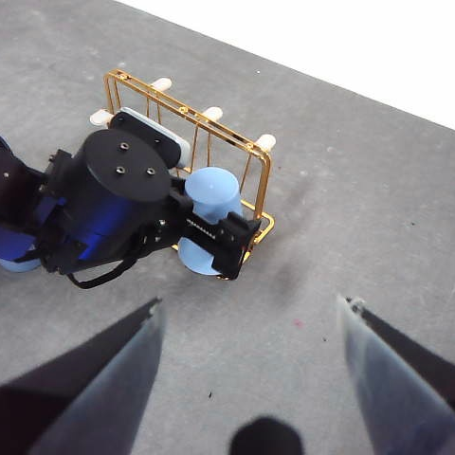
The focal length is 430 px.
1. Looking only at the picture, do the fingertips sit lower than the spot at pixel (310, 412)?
No.
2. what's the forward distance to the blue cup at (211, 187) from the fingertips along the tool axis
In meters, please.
0.308 m.
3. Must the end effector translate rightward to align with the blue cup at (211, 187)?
No.
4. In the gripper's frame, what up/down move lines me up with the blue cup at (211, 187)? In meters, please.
Down by 0.049 m.
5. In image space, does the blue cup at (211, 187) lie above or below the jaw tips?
Above.
